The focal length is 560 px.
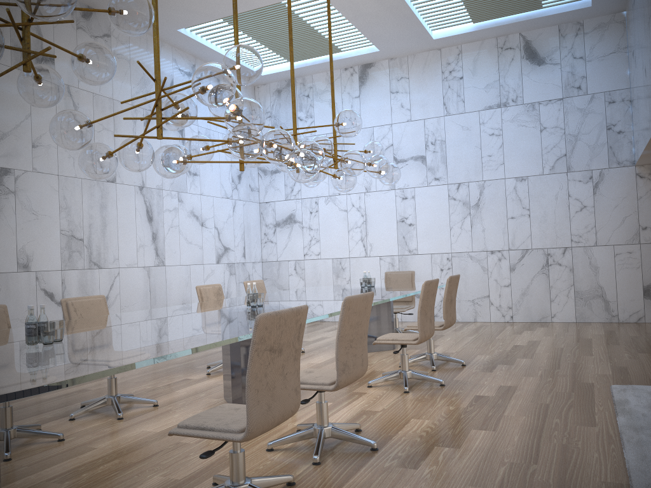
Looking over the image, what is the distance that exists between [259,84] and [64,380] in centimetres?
1065

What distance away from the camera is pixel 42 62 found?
23.9ft

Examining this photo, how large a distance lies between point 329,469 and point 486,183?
7626mm

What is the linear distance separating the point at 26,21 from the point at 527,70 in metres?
8.52

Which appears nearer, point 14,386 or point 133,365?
point 14,386

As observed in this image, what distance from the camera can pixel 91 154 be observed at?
13.7ft

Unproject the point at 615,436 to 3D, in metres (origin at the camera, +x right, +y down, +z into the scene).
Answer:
(1.86, 1.24, 3.62)

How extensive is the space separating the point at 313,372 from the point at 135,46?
23.0 feet

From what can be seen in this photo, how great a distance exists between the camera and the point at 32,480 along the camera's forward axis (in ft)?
10.9

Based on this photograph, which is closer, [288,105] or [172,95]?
[172,95]

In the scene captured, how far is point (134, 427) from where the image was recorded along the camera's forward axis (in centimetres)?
435

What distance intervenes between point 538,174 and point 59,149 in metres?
7.45

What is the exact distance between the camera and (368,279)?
749 centimetres

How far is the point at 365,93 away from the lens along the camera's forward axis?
35.9ft

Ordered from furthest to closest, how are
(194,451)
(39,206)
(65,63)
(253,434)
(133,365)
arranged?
(65,63) → (39,206) → (194,451) → (253,434) → (133,365)

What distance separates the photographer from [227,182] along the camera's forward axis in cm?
1090

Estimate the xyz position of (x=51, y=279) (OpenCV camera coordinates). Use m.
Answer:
(-3.51, 0.45, 7.23)

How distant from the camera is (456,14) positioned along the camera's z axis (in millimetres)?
9125

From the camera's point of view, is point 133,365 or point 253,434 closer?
point 133,365

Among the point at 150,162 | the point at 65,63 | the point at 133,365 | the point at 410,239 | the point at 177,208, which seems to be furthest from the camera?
the point at 410,239

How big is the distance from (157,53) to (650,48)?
5.39 metres

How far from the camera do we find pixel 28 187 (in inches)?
276

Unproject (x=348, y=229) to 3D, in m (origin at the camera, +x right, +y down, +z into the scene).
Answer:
(0.44, -0.28, 11.07)
